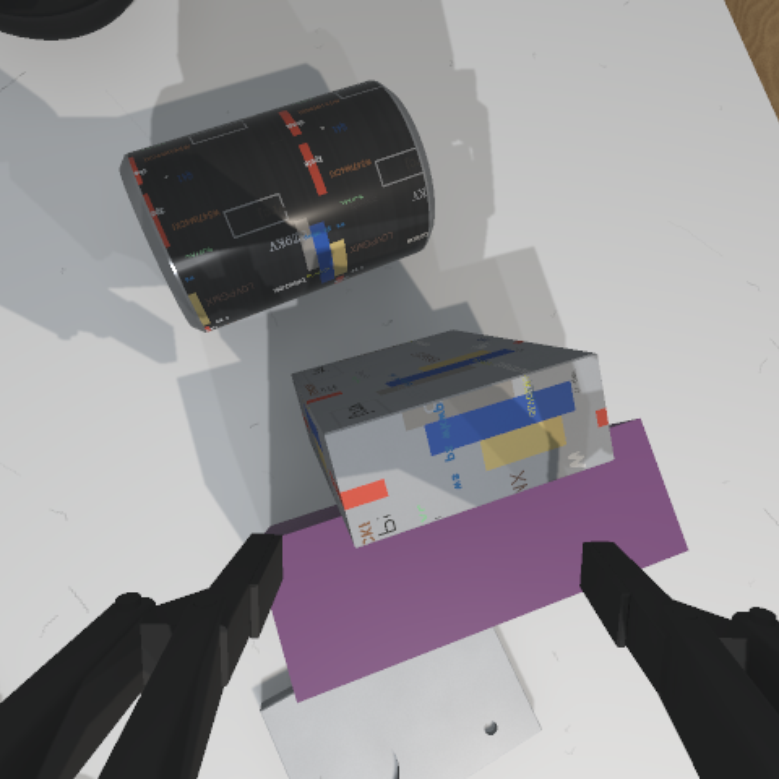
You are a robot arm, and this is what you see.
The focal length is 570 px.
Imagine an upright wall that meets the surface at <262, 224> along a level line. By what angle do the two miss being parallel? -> 59°
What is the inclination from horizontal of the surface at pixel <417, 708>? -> 0°
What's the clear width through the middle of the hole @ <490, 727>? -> 0.6 cm
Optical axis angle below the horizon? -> 77°
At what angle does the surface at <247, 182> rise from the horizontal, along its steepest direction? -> 6°
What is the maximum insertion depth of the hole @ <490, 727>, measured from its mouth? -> 0.3 cm
